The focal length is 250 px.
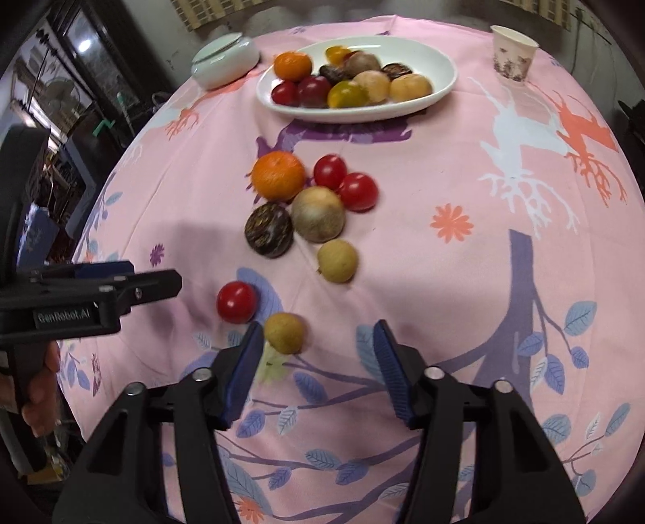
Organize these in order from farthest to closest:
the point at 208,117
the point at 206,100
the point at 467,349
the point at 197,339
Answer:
the point at 206,100, the point at 208,117, the point at 197,339, the point at 467,349

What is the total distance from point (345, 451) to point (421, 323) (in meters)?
0.100

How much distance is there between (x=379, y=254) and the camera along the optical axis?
0.571 ft

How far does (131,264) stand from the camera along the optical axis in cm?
17.7

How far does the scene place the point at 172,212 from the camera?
24.9 cm

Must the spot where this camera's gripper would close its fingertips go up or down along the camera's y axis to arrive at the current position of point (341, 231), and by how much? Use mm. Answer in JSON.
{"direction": "up", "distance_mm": 61}

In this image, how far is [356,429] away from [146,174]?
1.368 feet

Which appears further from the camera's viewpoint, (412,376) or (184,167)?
(184,167)

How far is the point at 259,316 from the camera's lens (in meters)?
0.180

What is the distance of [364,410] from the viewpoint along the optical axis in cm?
13.8

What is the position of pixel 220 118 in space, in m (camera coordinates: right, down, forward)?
(-0.146, -0.213, 0.298)

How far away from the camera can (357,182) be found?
17.2 cm

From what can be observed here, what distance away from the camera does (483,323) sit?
0.452ft

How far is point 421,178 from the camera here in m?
0.187

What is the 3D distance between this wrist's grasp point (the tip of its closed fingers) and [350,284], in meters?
0.051

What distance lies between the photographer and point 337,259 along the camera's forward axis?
0.158 metres

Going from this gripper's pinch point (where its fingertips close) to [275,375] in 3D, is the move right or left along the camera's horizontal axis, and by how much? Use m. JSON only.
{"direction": "left", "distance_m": 0.032}

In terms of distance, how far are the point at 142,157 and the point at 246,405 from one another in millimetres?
425

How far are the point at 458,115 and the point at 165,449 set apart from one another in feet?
1.483

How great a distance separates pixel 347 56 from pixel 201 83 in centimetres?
30.1

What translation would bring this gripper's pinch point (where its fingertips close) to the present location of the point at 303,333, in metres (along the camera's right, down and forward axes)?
(-0.012, 0.009, 0.028)

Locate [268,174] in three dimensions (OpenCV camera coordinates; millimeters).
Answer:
(-40, -70, 184)

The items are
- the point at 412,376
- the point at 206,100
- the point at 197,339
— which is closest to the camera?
the point at 412,376

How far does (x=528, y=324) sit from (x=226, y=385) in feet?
0.618

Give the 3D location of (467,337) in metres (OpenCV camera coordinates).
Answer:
(0.098, 0.049, 0.138)

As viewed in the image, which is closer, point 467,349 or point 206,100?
point 467,349

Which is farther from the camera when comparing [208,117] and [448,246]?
[208,117]
